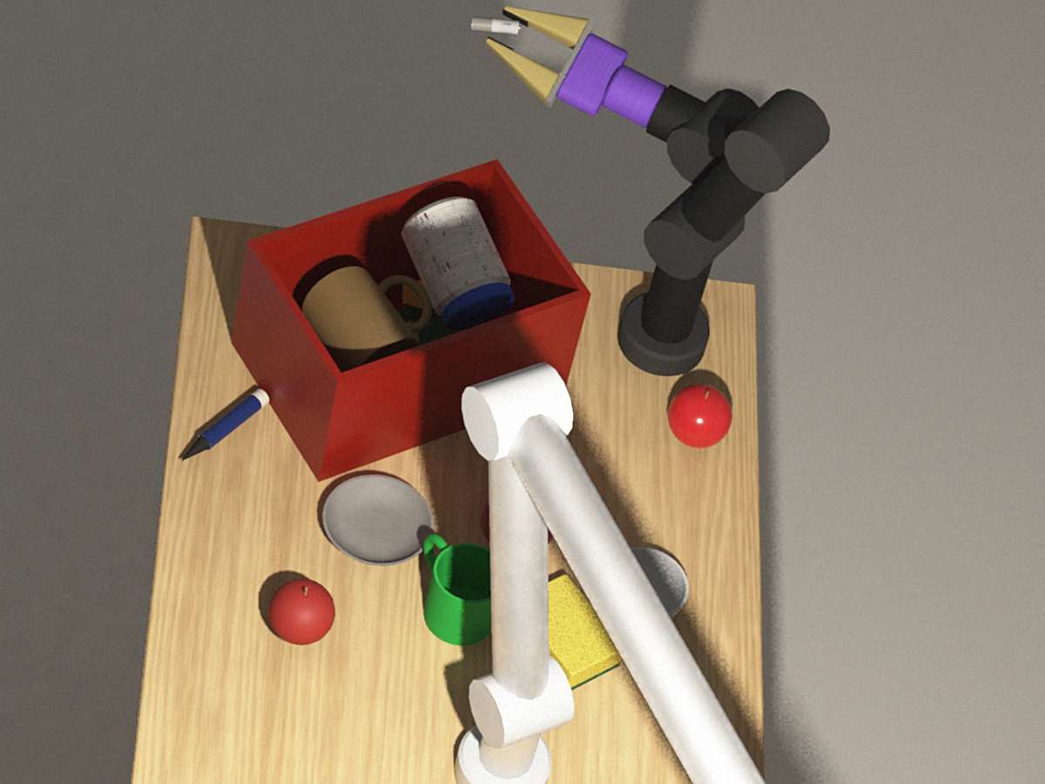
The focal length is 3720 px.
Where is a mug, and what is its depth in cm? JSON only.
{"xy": [361, 317], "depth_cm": 383.6}
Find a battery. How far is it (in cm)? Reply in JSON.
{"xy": [495, 25], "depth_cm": 391.6}
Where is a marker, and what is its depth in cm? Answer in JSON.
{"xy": [228, 422], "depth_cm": 387.9}
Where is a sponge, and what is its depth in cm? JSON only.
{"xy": [577, 634], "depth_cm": 376.3}
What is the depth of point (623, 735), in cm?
373.8
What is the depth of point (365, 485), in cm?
386.0
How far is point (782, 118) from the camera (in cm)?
371.8
